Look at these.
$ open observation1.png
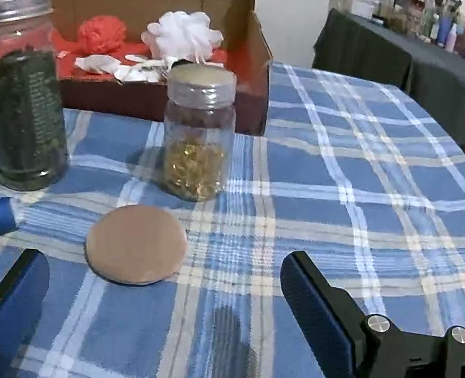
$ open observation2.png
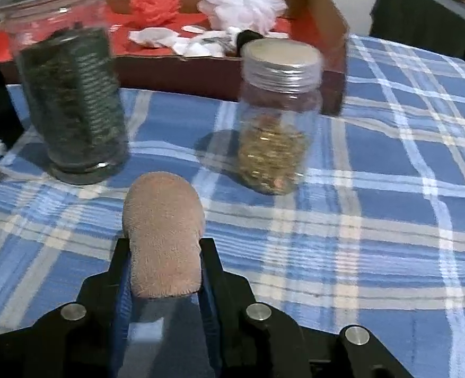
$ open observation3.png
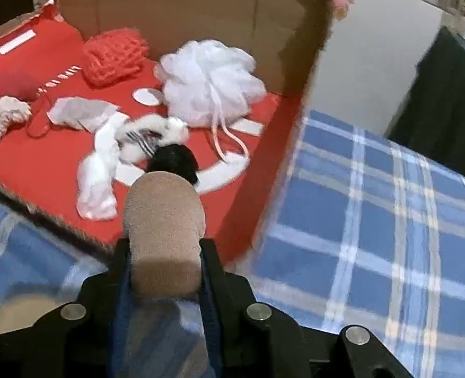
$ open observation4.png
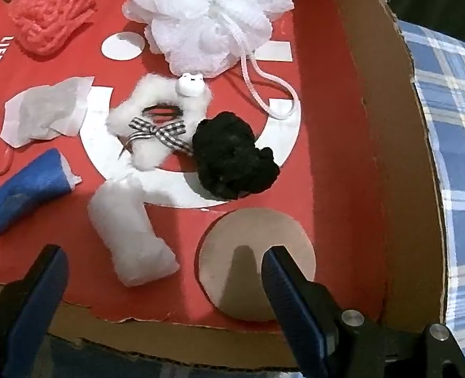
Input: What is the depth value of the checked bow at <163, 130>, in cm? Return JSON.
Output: {"answer_cm": 16.5}
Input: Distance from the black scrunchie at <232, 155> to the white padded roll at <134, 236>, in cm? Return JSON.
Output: {"answer_cm": 5.5}
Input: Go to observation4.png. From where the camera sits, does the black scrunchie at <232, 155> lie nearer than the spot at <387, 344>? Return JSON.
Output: {"answer": false}
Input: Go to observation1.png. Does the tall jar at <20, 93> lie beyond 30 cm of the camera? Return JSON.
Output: {"answer": false}
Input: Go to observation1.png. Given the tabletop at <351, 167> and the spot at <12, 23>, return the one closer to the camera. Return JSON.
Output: {"answer": "spot at <12, 23>"}
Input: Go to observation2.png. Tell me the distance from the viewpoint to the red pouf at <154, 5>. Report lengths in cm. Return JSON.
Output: {"answer_cm": 35.7}
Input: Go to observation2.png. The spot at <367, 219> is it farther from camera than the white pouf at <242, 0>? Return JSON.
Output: {"answer": false}
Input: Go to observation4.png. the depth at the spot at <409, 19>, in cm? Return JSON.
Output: {"answer_cm": 70.9}
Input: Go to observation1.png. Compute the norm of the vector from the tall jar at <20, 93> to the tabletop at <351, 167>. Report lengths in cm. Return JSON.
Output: {"answer_cm": 25.7}
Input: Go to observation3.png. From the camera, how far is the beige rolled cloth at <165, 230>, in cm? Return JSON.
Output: {"answer_cm": 10.5}
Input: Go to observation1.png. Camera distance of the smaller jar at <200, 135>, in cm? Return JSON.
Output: {"answer_cm": 18.4}
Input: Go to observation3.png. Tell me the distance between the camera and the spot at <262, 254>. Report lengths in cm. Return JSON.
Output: {"answer_cm": 21.7}
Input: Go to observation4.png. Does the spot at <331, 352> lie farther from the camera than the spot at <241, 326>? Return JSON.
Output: {"answer": false}
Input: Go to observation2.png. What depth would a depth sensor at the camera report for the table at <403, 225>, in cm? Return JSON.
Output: {"answer_cm": 17.3}
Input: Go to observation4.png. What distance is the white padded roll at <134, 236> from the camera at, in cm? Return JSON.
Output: {"answer_cm": 13.6}
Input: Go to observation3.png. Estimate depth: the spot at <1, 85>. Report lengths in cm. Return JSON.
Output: {"answer_cm": 26.2}
